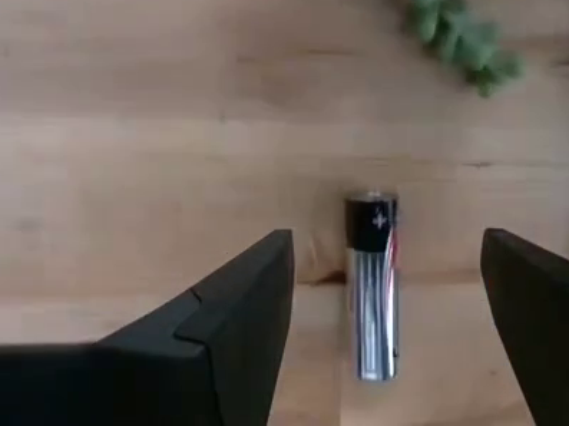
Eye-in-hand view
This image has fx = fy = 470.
> The silvery battery — how much sideways and how much up or down to line up? No need to be exact.
4 millimetres left / 19 millimetres down
